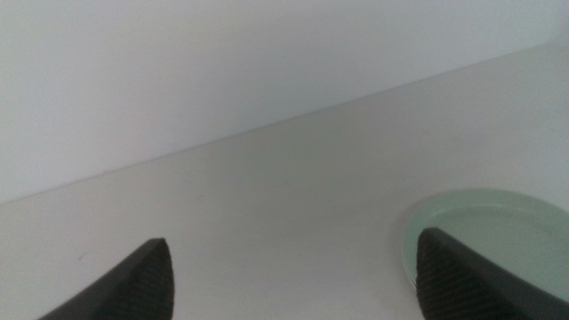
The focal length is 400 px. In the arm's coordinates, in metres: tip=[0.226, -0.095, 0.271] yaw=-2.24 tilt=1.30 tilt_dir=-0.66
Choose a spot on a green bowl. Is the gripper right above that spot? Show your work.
Green bowl: at (507, 221)
Where the gripper would land: below the image
Gap right in the image ≈ 0.231 m
Gap up in the image ≈ 0.239 m
Image right, in the arm's axes = (cos(yaw), sin(yaw)) = (cos(-2.24), sin(-2.24)) = (-0.620, -0.784)
Image up, in the arm's axes = (-sin(yaw), cos(yaw)) = (0.784, -0.620)
Move = gap right × image right + gap up × image up = 0.231 × (-0.620, -0.784) + 0.239 × (0.784, -0.620) = (0.044, -0.329) m
Goal = tip + move = (0.226, -0.095) + (0.044, -0.329) = (0.270, -0.424) m
Distance to move = √(0.044² + (-0.329)²) = 0.332 m
Lined up (within 0.02 m)? 0.332 ≥ 0.02, so no
